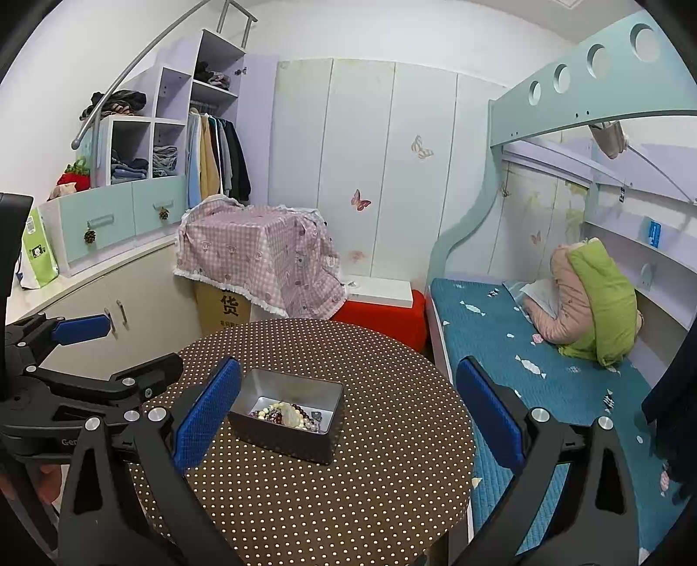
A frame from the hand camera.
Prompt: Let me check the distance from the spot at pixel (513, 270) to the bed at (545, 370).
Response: ~92.6 centimetres

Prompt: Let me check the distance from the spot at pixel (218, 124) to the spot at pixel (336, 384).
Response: ~155.0 centimetres

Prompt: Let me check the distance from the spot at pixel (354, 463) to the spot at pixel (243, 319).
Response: ~104.5 centimetres

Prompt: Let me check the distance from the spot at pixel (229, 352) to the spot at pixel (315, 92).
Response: ~162.1 centimetres

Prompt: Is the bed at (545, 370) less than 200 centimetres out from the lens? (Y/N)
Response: Y

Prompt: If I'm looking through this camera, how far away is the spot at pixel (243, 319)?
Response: ~121.6 centimetres

